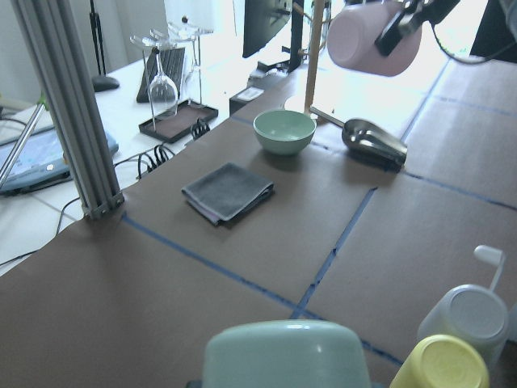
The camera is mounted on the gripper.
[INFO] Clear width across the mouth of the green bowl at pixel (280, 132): 0.128 m
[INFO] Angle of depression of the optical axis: 39°
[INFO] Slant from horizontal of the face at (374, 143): 10°
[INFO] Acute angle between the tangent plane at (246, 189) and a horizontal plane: 3°
